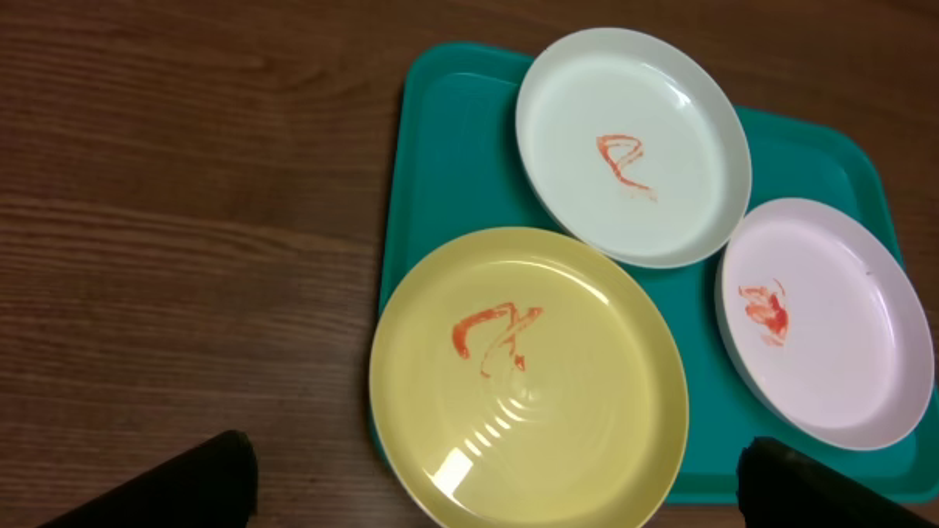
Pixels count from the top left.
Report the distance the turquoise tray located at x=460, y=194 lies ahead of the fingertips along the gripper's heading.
10 inches
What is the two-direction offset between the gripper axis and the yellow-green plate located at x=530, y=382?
right by 1 inch and down by 4 inches
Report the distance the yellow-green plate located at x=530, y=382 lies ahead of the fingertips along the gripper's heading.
7 inches
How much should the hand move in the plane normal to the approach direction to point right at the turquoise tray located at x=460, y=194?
left by 1 inch, then down by 1 inch
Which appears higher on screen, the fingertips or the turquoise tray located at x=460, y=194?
the turquoise tray located at x=460, y=194
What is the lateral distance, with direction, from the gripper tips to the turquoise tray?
left by 1 inch
